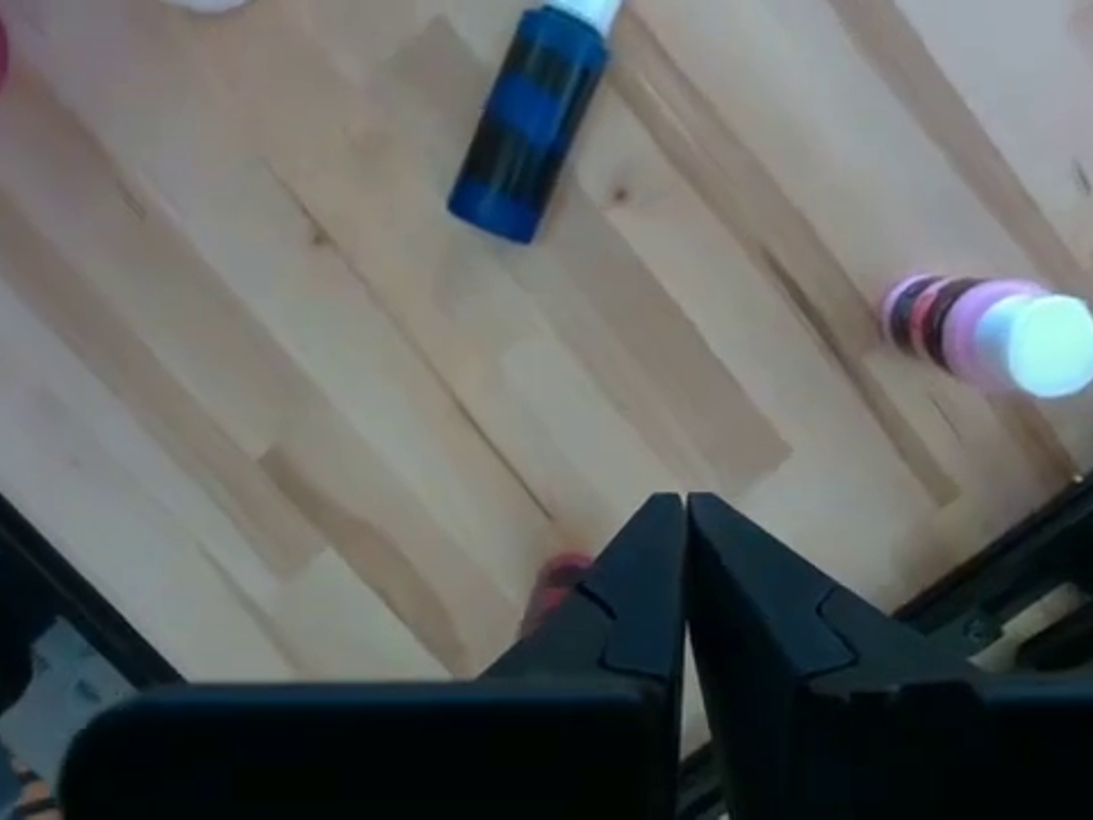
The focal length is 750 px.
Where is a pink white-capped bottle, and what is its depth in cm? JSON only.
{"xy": [1009, 333], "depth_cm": 19.4}
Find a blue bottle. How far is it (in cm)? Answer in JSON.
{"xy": [554, 67], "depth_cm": 24.9}
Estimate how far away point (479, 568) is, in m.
0.316
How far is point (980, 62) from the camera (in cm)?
27.2
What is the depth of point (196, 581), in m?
0.322
